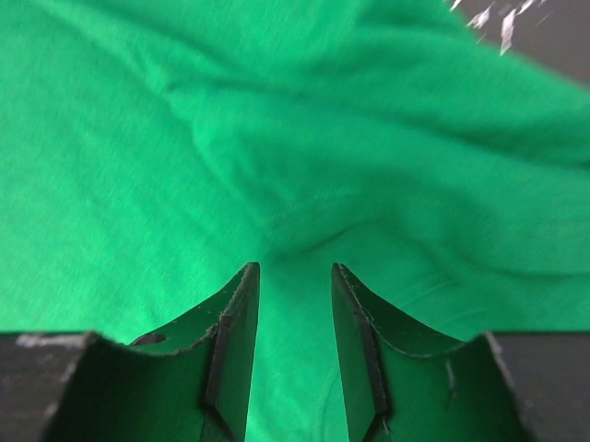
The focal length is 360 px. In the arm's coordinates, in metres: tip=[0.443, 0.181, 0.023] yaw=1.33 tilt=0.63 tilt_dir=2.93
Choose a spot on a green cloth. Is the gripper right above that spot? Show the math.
Green cloth: at (286, 89)
Going straight down, the gripper lands at: (295, 264)
Gap right in the image ≈ -0.002 m
Gap up in the image ≈ 0.072 m
Image right, in the arm's axes = (cos(yaw), sin(yaw)) = (cos(1.33), sin(1.33)) = (0.238, 0.971)
Image up, in the arm's axes = (-sin(yaw), cos(yaw)) = (-0.971, 0.238)
Move = gap right × image right + gap up × image up = -0.002 × (0.238, 0.971) + 0.072 × (-0.971, 0.238) = (-0.070, 0.015) m
Goal = tip + move = (0.443, 0.181) + (-0.070, 0.015) = (0.373, 0.196) m
Distance to move = √((-0.070)² + 0.015²) = 0.072 m
Lined up (within 0.02 m)? 0.072 ≥ 0.02, so no
